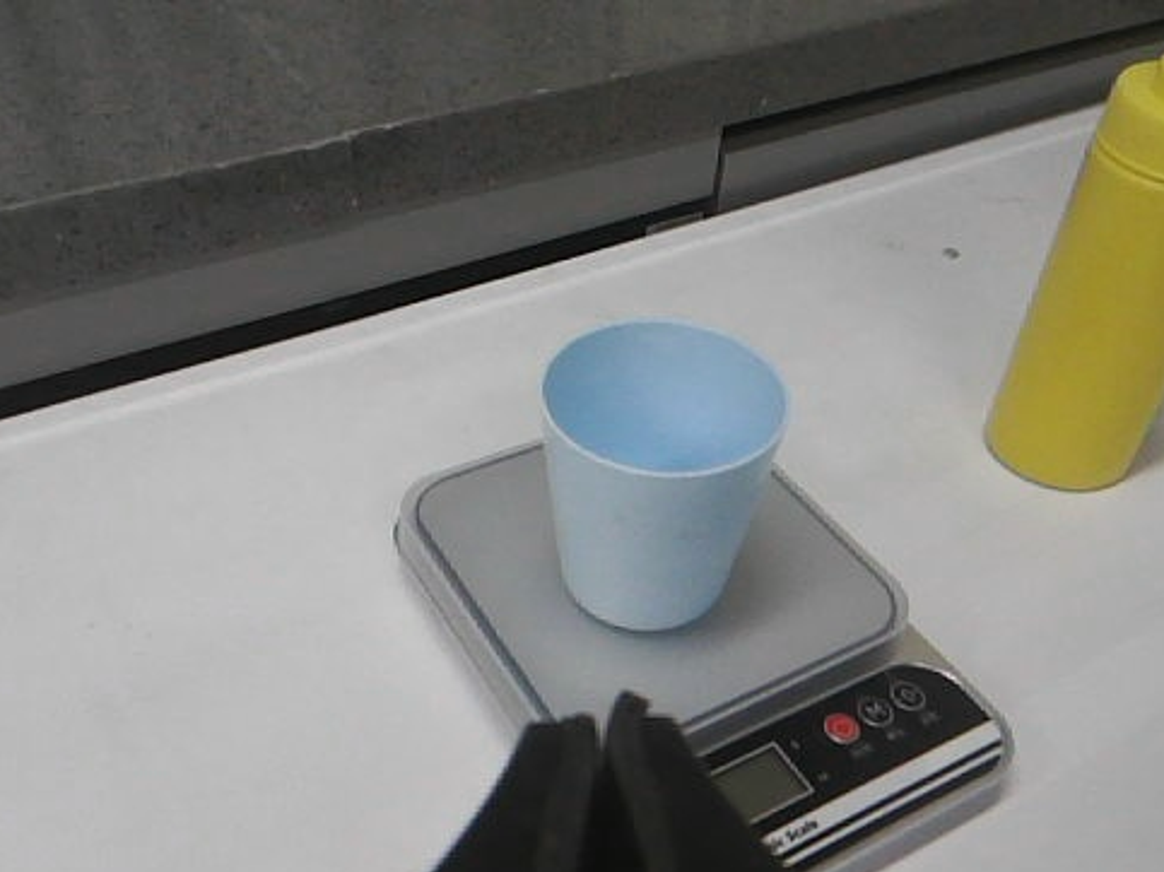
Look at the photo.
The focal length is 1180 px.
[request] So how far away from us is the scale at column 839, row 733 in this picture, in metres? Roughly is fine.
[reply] Somewhere near 0.39 m.
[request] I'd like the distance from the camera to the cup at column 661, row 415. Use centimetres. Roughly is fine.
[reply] About 40 cm.
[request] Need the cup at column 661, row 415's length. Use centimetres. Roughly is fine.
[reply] 10 cm, roughly.
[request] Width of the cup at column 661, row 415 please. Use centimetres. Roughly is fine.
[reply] Just about 7 cm.
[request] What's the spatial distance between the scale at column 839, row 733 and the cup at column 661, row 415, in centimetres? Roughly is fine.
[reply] Somewhere around 12 cm.
